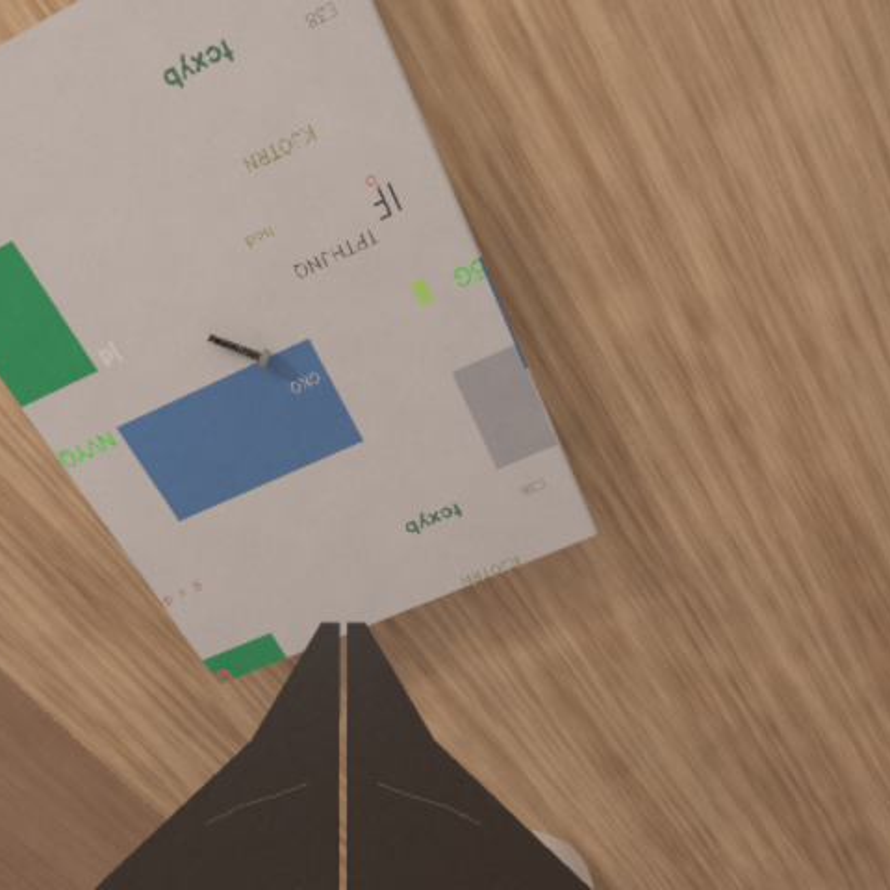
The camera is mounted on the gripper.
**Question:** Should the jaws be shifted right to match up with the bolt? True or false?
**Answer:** false

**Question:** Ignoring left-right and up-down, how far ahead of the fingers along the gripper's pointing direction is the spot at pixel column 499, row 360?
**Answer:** 16.5 centimeters

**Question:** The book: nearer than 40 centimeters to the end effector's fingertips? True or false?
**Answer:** true

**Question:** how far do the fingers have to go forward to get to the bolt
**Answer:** 16.0 centimeters

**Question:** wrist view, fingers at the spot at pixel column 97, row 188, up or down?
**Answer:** up

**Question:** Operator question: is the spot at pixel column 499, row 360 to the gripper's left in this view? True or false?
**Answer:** false

